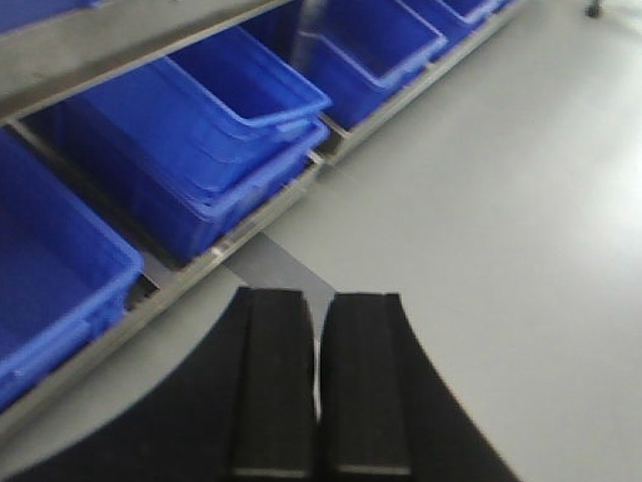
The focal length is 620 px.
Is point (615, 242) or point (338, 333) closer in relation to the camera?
point (338, 333)

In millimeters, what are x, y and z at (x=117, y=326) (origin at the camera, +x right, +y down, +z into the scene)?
(-334, 139, 1019)

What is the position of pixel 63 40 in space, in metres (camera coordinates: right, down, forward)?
(-0.230, -0.179, 0.540)

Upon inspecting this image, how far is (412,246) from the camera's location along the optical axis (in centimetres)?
153.2

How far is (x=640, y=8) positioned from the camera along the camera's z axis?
9.474ft

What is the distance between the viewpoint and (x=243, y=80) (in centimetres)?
125.1

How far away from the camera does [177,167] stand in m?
1.029

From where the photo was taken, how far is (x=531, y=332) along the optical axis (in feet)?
4.738

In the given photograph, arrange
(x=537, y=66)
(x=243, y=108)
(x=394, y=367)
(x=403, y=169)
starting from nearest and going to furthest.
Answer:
(x=394, y=367)
(x=243, y=108)
(x=403, y=169)
(x=537, y=66)

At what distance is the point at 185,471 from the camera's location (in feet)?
0.233

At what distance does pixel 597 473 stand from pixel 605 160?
3.471ft

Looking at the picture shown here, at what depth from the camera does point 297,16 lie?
49.29 inches

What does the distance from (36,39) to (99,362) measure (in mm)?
681

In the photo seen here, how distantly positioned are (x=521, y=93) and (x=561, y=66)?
32.4cm

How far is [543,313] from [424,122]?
694mm

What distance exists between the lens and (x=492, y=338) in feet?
4.608

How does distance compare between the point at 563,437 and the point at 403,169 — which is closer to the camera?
the point at 563,437

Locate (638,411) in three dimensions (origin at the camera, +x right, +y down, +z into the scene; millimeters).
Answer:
(671, 357, 1374)

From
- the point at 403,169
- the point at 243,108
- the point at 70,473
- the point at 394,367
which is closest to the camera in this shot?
the point at 70,473

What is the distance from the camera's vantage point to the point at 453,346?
1367mm

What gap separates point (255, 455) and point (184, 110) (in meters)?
0.941

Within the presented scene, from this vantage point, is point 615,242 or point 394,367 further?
point 615,242

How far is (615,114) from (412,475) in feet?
7.806
